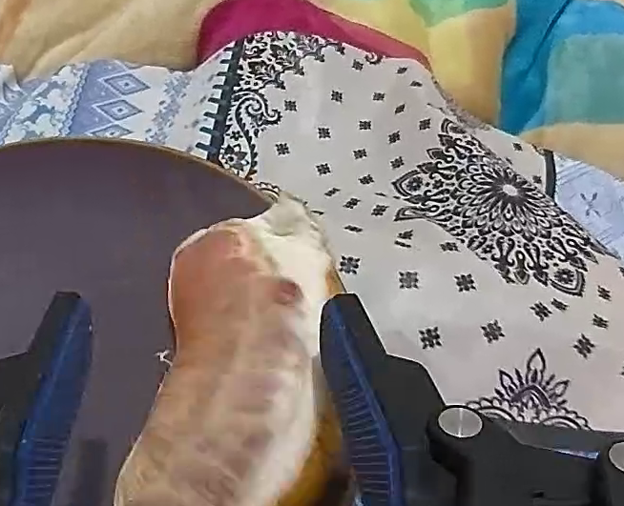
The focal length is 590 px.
- Guess how far the peeled pomelo wedge seen at (239, 404) is from the lens.
A. 292 millimetres
B. 632 millimetres
C. 135 millimetres
D. 62 millimetres
- C. 135 millimetres
- What distance separates the surface at (470, 335) from the peeled pomelo wedge seen at (239, 404)?
A. 46 millimetres
B. 80 millimetres
C. 139 millimetres
- B. 80 millimetres
- Quick one: depth of the surface at (233, 377)?
A. 140 millimetres
B. 241 millimetres
- A. 140 millimetres
- What's the distance to the surface at (401, 124) from the camera position?
A. 284 millimetres
B. 192 millimetres
C. 88 millimetres
D. 130 millimetres
- A. 284 millimetres
- Measure the surface at (405, 396) to the surface at (494, 166), straight line.
A. 348 millimetres
B. 175 millimetres
- B. 175 millimetres
- How far into the scene is the surface at (149, 271), counting from the camera?
A. 189 millimetres
B. 362 millimetres
- A. 189 millimetres
- Report the depth value at the surface at (470, 335).
A. 61 millimetres
B. 179 millimetres
C. 105 millimetres
- B. 179 millimetres
- Looking at this photo, what's the depth of the surface at (405, 396)?
A. 93 millimetres
B. 55 millimetres
- A. 93 millimetres
